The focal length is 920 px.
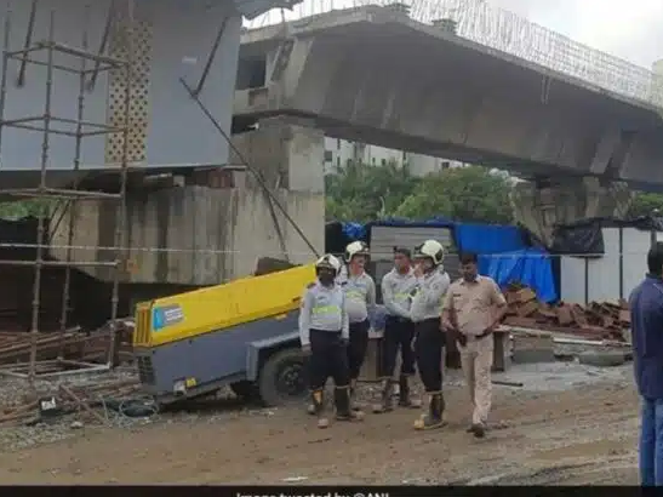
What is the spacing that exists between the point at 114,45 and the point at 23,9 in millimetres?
1547

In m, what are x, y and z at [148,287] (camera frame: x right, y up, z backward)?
(-3.36, -0.72, -16.82)

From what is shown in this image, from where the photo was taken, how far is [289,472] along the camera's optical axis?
7285mm

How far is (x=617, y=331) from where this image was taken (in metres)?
18.9

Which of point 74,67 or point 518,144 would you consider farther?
point 518,144

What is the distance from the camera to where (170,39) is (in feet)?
51.0

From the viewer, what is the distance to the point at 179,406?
10.5 m

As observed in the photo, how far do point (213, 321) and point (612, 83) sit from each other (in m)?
17.6

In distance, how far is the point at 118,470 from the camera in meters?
7.37

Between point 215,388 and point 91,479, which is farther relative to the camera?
point 215,388

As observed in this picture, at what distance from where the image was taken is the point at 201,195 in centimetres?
1609

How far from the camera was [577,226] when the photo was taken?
2428cm

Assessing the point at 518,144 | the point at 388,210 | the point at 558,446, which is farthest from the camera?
the point at 388,210

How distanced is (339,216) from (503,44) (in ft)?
115

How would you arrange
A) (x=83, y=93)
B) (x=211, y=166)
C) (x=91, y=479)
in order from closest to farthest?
(x=91, y=479) → (x=83, y=93) → (x=211, y=166)

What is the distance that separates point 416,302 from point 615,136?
64.4 feet

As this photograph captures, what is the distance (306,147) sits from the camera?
57.3ft

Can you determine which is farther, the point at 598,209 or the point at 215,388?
the point at 598,209

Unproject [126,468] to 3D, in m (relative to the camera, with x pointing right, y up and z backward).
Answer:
(-1.67, -1.80, -7.47)

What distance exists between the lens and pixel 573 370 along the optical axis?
570 inches

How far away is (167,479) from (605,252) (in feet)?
61.5

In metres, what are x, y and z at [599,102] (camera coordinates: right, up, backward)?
(7.14, 3.89, -24.67)

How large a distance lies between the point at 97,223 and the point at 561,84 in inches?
474
